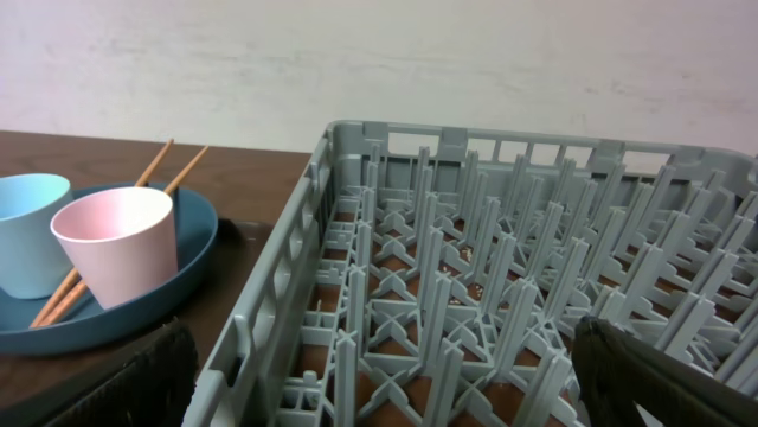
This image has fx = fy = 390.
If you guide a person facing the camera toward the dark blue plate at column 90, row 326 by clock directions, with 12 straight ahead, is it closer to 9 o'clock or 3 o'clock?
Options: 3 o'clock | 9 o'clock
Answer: 3 o'clock
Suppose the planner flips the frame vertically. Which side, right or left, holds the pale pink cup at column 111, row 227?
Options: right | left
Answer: left
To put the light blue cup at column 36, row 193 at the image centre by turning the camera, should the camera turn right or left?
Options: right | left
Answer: left
